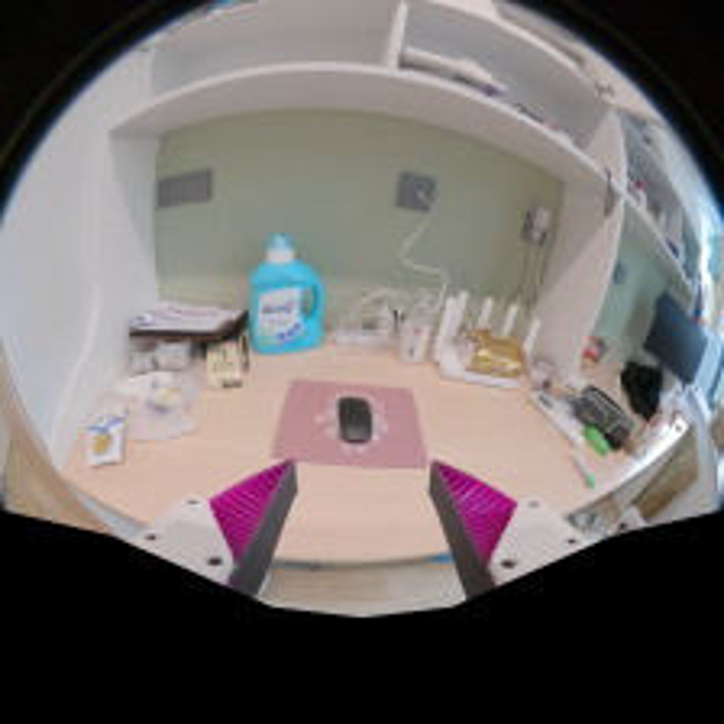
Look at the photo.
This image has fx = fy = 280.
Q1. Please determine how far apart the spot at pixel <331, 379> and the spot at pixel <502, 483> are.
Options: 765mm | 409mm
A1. 409mm

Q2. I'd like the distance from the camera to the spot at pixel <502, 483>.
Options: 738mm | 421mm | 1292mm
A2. 421mm

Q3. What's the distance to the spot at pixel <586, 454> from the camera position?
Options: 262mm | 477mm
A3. 477mm

